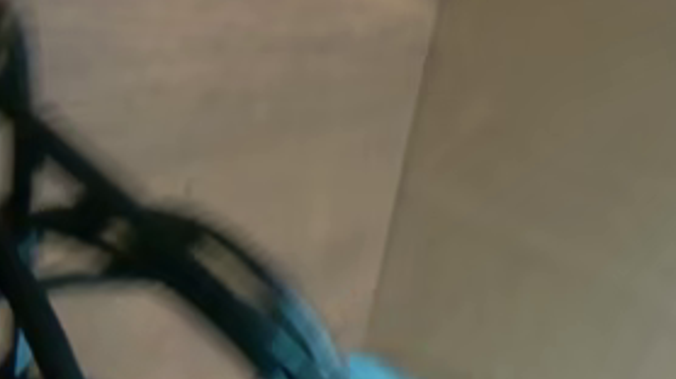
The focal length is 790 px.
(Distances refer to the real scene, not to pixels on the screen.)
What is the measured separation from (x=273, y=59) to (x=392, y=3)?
0.540ft

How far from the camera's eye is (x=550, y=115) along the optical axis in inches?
29.65

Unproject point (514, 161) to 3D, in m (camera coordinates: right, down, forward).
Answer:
(0.178, -0.028, 0.785)

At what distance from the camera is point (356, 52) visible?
0.695 metres

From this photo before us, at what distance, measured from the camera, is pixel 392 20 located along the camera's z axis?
729 mm

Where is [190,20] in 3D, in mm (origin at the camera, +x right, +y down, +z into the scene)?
(-90, -104, 520)

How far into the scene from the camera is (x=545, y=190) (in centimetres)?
77.2

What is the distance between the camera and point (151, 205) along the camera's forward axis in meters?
0.545

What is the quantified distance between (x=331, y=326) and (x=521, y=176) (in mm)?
256

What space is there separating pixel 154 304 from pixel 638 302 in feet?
1.488

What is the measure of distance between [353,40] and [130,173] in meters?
0.248

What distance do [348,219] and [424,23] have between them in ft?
0.674

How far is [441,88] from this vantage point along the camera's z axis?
814mm

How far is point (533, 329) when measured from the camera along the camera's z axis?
0.811 meters

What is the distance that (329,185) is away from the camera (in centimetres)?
73.9

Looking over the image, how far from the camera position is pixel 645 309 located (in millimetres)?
739

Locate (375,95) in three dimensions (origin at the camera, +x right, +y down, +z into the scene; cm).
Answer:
(3.8, -8.6, 75.1)

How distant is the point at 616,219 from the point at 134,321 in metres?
0.447
